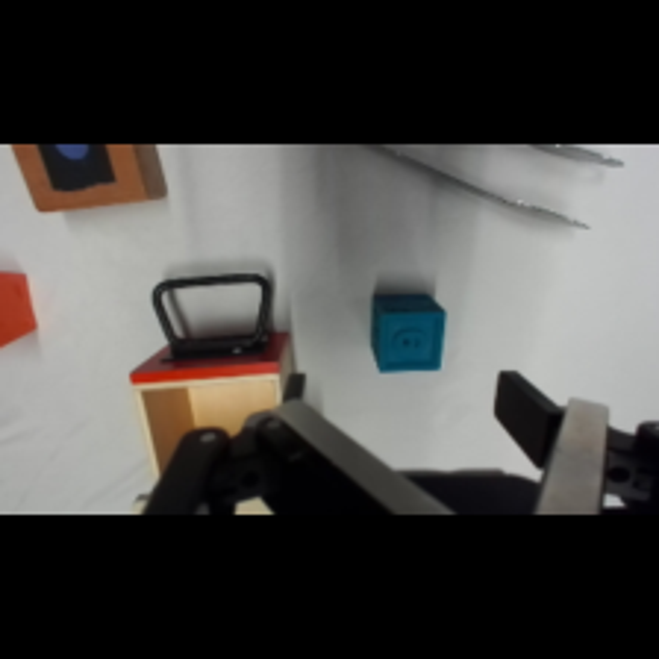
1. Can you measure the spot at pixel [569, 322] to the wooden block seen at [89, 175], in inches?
about 17.1 inches
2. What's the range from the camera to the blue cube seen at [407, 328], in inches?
about 11.6 inches
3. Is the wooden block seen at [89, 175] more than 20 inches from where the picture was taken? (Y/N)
N
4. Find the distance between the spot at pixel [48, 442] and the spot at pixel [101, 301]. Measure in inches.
about 7.2 inches
